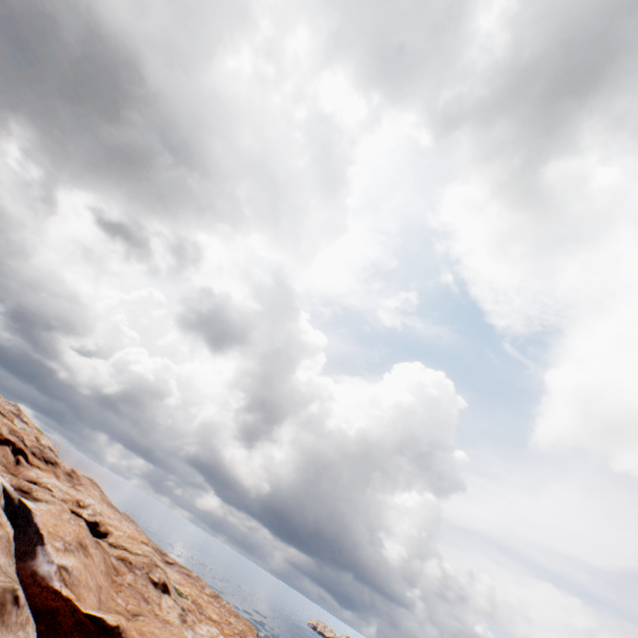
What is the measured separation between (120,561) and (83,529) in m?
6.13

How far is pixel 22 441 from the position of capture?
40938 millimetres

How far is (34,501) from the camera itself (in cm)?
2502

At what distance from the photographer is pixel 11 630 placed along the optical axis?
574 inches

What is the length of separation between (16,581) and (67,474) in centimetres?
3732

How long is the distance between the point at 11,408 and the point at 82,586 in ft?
153

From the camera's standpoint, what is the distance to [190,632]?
29219 mm

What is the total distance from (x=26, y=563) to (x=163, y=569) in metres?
18.0

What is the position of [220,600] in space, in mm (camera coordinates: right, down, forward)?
(-15593, 44720, 50656)

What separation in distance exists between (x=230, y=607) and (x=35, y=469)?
36106mm

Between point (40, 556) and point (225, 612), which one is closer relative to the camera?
point (40, 556)

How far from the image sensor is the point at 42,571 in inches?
786

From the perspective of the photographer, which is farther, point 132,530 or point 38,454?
point 132,530

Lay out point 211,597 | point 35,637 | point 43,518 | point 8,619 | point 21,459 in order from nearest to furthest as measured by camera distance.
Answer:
point 8,619
point 35,637
point 43,518
point 21,459
point 211,597

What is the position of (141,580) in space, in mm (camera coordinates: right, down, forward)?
(-16499, 24263, 29578)

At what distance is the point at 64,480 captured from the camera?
44.7 m

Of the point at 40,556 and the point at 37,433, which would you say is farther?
the point at 37,433

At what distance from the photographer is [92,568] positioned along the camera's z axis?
24.5 meters

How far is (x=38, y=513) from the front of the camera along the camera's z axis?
2289 centimetres

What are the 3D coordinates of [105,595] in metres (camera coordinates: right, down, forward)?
(-16.39, 21.21, 24.45)

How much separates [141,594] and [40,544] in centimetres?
1211

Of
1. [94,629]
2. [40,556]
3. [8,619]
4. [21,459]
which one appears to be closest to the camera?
[8,619]

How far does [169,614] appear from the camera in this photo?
2906 cm
